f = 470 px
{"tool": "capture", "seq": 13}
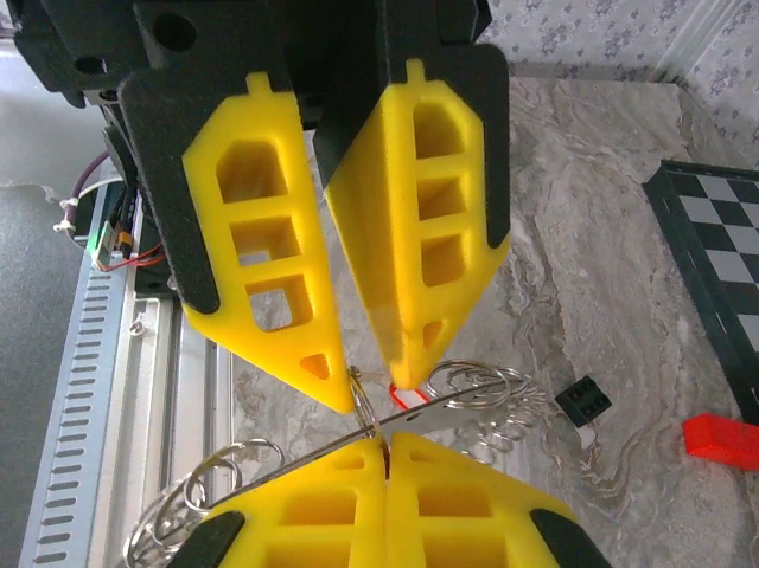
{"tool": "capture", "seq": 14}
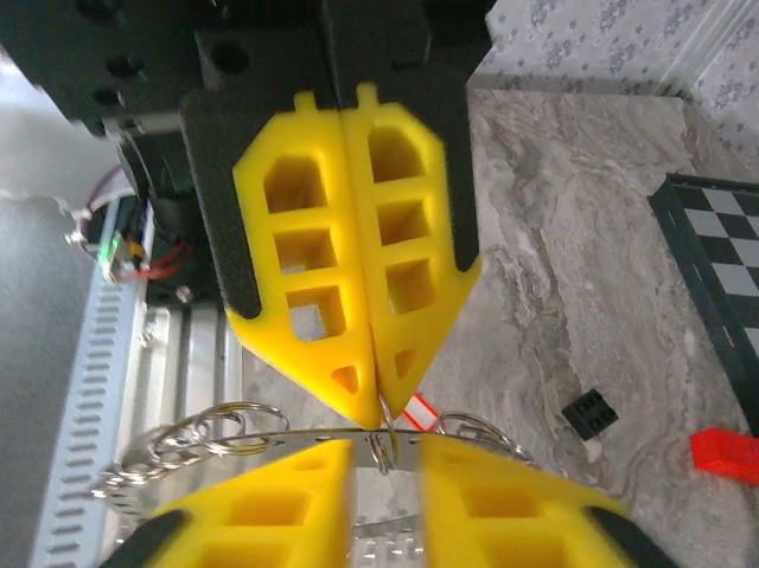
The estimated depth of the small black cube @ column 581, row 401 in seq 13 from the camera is 39 cm.
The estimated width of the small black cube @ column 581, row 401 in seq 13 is 4 cm.
